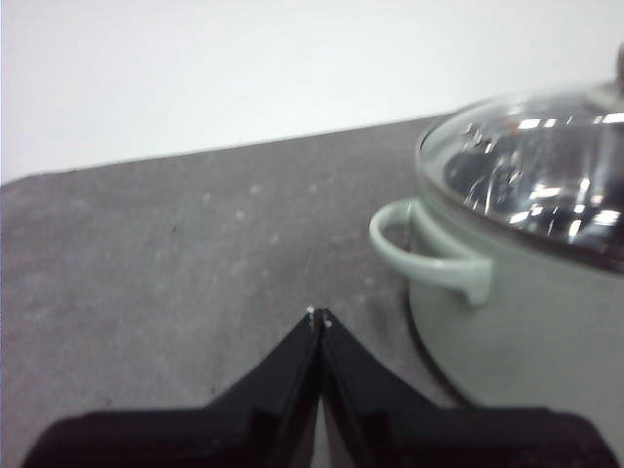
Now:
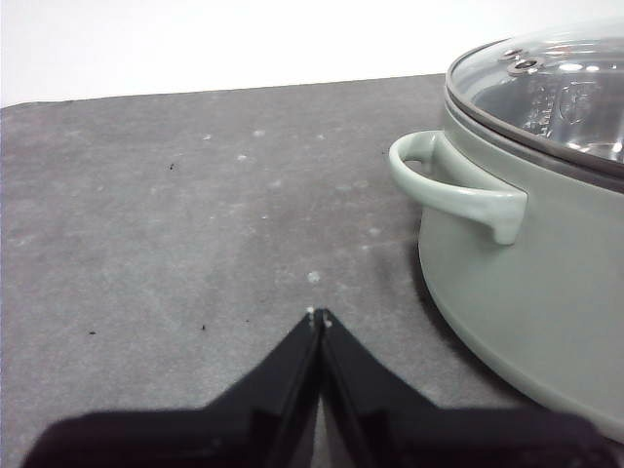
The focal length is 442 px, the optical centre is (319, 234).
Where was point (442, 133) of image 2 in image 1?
[417, 201]
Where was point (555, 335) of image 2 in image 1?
[532, 384]
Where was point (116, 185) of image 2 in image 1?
[123, 252]
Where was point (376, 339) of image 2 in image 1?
hidden
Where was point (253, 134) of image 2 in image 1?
[250, 190]
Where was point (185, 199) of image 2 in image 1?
[189, 261]
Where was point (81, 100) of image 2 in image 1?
[85, 168]
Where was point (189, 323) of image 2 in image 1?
[199, 386]
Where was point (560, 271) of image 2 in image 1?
[528, 327]
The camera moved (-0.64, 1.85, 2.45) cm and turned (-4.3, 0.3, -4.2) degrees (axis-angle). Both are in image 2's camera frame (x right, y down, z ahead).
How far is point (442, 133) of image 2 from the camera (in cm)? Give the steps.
Same point in image 1: (417, 201)
Lens distortion: small
Corrected for the turn = (417, 201) rotated by (4.3, -0.3, 4.2) degrees = (419, 175)
Parallax in y = 175 - 133 = 42 px
Pixels from centre = 175 - 234 = -59 px
Depth = (focal length * move down - pixels from centre * move ahead) / parallax = (442 * 1.85 - (-59) * 2.45) / 42 = (817.7 - (-144.55)) / 42 = 962.25 / 42 = 22.9 cm
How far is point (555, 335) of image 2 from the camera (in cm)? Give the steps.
Same point in image 1: (532, 384)
Lens distortion: small
Corrected for the turn = (532, 384) rotated by (4.3, -0.3, 4.2) degrees = (514, 362)
Parallax in x = 514 - 555 = -41 px
Pixels from centre = 514 - 319 = 195 px
Depth = (focal length * move right - pixels from centre * move ahead) / parallax = (442 * (-0.64) - 195 * 2.45) / (-41) = (-282.88 - 477.75) / (-41) = -760.63 / (-41) = 18.6 cm
